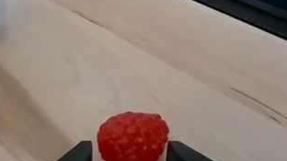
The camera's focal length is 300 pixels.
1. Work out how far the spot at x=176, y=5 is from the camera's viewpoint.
Approx. 18.3 centimetres
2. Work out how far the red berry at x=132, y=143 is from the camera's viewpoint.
Approx. 10.3 centimetres
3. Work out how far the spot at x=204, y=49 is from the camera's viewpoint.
Approx. 16.1 centimetres
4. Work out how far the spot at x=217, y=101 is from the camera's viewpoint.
Approx. 14.0 centimetres
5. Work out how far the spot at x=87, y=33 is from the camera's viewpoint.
Approx. 16.7 centimetres
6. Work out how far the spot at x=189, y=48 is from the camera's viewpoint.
Approx. 16.1 centimetres
